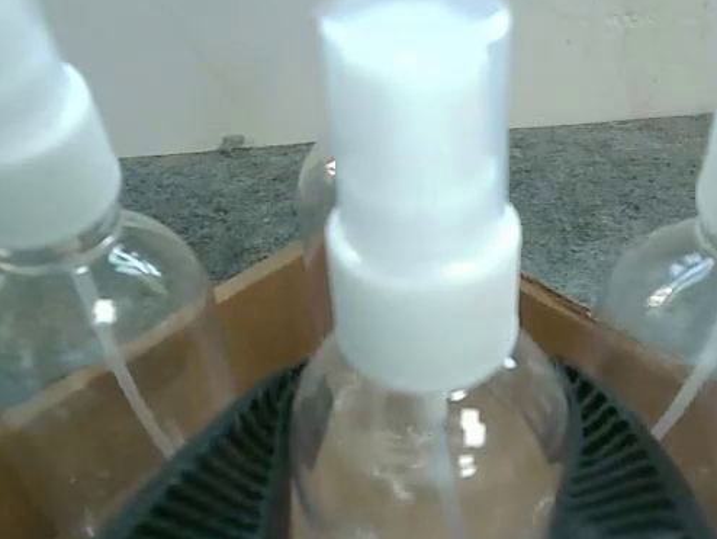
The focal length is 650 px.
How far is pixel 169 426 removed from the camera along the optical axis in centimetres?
12.5

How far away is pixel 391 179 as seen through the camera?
6.6cm

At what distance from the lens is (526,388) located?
0.300 ft

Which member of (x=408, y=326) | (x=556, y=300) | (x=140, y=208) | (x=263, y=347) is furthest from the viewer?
(x=140, y=208)

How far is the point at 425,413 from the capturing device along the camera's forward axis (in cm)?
8.6

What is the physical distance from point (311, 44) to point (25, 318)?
0.22 m

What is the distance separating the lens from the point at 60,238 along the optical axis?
9.9 cm

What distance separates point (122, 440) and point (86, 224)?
0.141ft

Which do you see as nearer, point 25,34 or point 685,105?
point 25,34

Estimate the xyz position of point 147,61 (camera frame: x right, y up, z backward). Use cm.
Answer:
(-9.3, 9.2, -29.7)

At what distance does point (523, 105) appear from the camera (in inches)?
12.82

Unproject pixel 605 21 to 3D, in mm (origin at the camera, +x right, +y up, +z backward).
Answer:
(118, 118, -301)

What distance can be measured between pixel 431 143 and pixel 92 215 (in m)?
0.06

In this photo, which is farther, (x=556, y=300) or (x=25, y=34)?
(x=556, y=300)

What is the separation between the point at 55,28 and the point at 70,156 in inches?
9.05

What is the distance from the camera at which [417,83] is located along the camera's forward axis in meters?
0.06

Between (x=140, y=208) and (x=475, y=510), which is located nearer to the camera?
(x=475, y=510)

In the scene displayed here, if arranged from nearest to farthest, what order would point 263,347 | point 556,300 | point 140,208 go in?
point 556,300
point 263,347
point 140,208

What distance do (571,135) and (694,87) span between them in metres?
0.07

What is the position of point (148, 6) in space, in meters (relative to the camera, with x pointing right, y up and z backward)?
(-0.088, 0.111, -0.282)

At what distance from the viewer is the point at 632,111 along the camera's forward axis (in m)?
0.33

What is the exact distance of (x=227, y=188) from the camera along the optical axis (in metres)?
0.30
